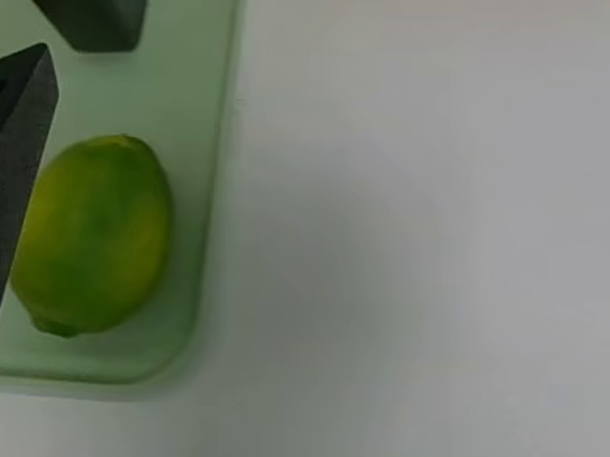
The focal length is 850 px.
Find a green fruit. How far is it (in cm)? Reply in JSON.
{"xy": [92, 253], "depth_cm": 32.4}
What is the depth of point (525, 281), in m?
0.36
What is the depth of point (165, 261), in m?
0.35
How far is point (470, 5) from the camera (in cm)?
41.8
